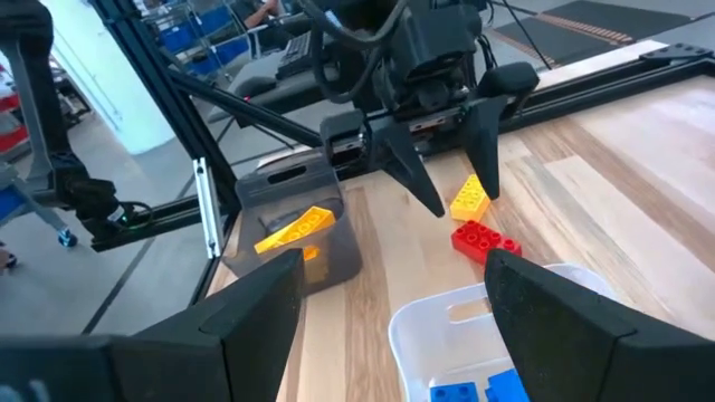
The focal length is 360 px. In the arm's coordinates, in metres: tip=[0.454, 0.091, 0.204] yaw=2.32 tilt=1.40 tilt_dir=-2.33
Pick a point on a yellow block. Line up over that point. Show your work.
Yellow block: at (470, 199)
Going straight down, the gripper lands: below the picture
Gap right in the picture ≈ 0.065 m
Gap up in the picture ≈ 0.274 m
Picture right, in the arm's axes = (cos(yaw), sin(yaw)) = (cos(2.32), sin(2.32)) = (-0.681, 0.732)
Picture up, in the arm's axes = (-sin(yaw), cos(yaw)) = (-0.732, -0.681)
Move = gap right · picture right + gap up · picture up = 0.065 · (-0.681, 0.732) + 0.274 · (-0.732, -0.681) = (-0.245, -0.139) m
Target = tip + move = (0.454, 0.091) + (-0.245, -0.139) = (0.209, -0.048) m
Length of the move = √((-0.245)² + (-0.139)²) = 0.282 m
Lined up before the move (within 0.02 m)? 0.282 ≥ 0.02, so no
